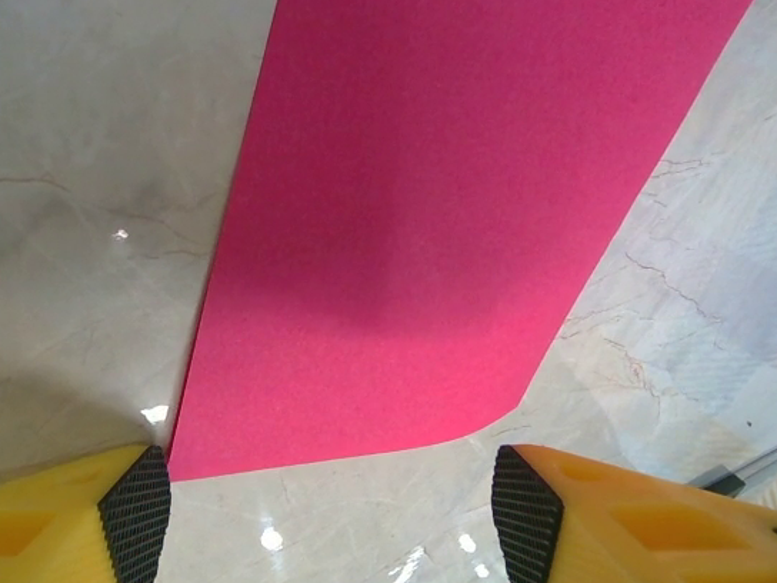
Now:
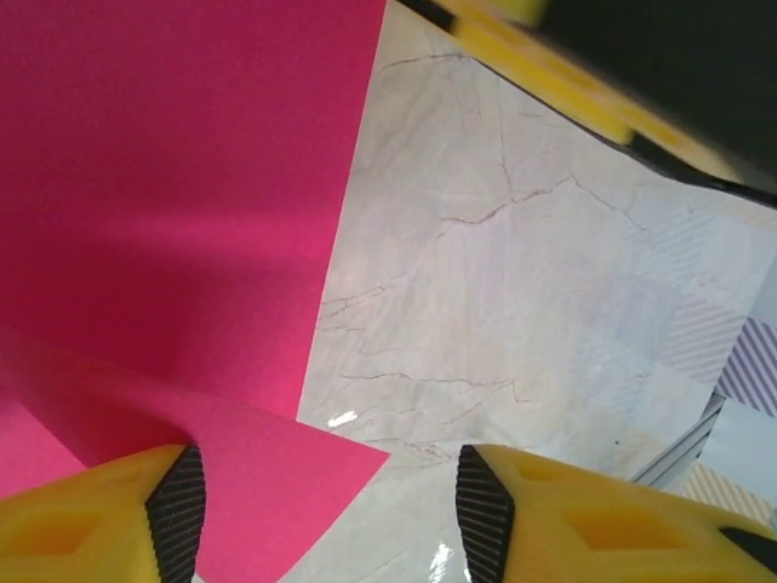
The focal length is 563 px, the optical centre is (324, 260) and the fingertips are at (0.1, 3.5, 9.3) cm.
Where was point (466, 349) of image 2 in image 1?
[715, 265]
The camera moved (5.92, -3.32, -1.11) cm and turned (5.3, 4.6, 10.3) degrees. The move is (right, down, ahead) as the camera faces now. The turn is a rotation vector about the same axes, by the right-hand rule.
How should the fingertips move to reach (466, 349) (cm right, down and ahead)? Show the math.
Match in image 1: (715, 265)
Lens distortion: small
Without the rotation = (715, 265) rotated by (-5.3, -4.6, -10.3) degrees = (651, 253)
Disparity in x = 651 - 466 = 185 px
Pixels from centre = 651 - 324 = 327 px
Depth = (focal length * move right - pixels from centre * move ahead) / disparity = (563 * 5.92 - 327 * (-1.11)) / 185 = (3332.96 - (-362.97)) / 185 = 3695.93 / 185 = 20.0 cm
Right of the camera = (x - centre x) * depth / focal length = (466 - 324) * 20.0 / 563 = 5.0 cm
Down from the camera = (y - centre y) * depth / focal length = (349 - 260) * 20.0 / 563 = 3.2 cm
From the fingertips = (right, down, depth) - fingertips = (5.0, 3.2, 20.0) - (0.1, 3.5, 9.3) = (4.9, -0.3, 10.7) cm
Between the fingers? no
